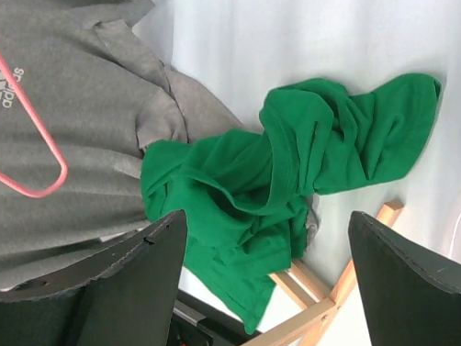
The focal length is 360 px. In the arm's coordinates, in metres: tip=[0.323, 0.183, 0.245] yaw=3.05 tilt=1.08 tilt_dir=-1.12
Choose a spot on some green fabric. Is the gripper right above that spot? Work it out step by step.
Green fabric: pixel (241, 184)
Where the gripper would land: (449, 186)
Error right in the image: about -0.188 m
Error up in the image: about 0.000 m
Image right, in the arm's axes = (cos(yaw), sin(yaw)) = (cos(3.05), sin(3.05)) = (-0.996, 0.091)
Image up, in the arm's axes = (-sin(yaw), cos(yaw)) = (-0.091, -0.996)
Move = error right * image right + error up * image up = -0.188 * (-0.996, 0.091) + 0.000 * (-0.091, -0.996) = (0.187, -0.017) m
Target = tip + move = (0.323, 0.183) + (0.187, -0.017) = (0.510, 0.166) m
Length of the move = sqrt(0.187^2 + (-0.017)^2) = 0.188 m
Lined up (within 0.02 m)? 0.188 >= 0.02, so no
